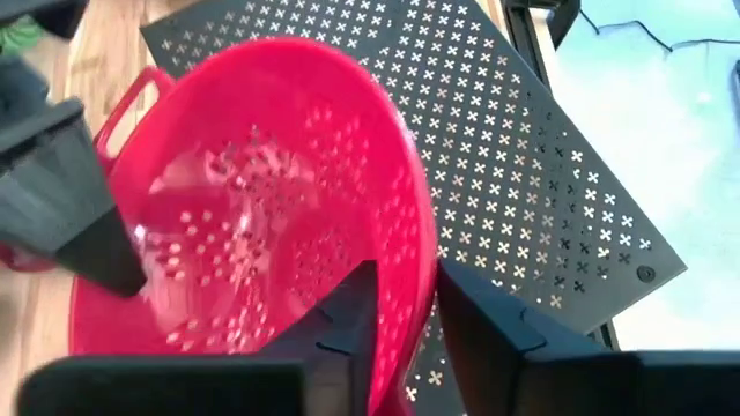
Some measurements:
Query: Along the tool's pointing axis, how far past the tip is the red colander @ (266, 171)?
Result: 6.7 cm.
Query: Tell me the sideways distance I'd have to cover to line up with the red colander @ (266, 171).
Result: 6.0 cm left.
